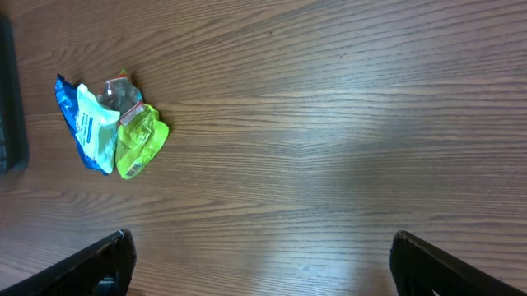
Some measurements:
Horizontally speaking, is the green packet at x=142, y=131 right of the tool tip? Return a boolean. false
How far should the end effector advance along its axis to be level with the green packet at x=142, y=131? Around 329 millimeters to go.
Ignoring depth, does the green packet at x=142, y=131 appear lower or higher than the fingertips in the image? In the image, the green packet at x=142, y=131 appears higher than the fingertips.
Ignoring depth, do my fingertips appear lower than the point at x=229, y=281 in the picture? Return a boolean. False.
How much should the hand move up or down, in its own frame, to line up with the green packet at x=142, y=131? Move 86 millimeters down.
